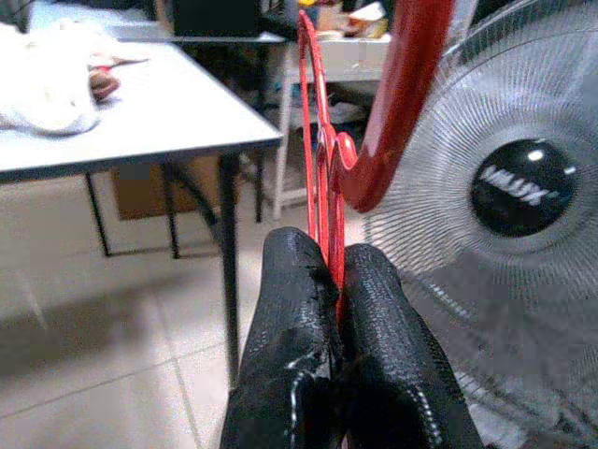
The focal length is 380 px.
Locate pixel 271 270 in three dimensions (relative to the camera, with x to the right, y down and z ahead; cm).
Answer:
(-0.5, 1.0, 7.3)

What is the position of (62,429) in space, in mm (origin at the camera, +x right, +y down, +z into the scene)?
(-534, 473, 852)

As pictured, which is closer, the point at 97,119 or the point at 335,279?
the point at 335,279

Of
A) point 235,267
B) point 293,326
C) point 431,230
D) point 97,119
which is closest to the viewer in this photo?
point 293,326

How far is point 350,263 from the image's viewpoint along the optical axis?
79 millimetres

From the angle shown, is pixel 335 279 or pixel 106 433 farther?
pixel 106 433

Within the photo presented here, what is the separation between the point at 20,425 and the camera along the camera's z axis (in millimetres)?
852

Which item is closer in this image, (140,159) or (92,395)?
(140,159)

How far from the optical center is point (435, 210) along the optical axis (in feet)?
1.20

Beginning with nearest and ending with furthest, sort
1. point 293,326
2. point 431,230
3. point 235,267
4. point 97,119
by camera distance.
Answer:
point 293,326, point 431,230, point 97,119, point 235,267

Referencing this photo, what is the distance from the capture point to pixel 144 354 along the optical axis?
102.2 cm

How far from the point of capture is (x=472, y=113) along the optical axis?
34.8cm

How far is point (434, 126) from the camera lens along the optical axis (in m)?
0.38

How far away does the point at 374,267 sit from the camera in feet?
0.25

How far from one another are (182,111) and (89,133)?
0.14m

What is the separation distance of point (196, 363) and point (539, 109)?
972 millimetres

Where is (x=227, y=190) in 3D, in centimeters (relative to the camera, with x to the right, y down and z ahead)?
(-11.8, -4.7, 62.2)

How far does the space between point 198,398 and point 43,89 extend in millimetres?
773

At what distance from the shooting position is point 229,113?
59.4cm

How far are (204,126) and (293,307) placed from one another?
51.7 cm

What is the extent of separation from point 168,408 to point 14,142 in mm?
724

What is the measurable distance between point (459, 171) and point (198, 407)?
859 mm

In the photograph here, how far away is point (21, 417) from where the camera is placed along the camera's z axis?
864 mm
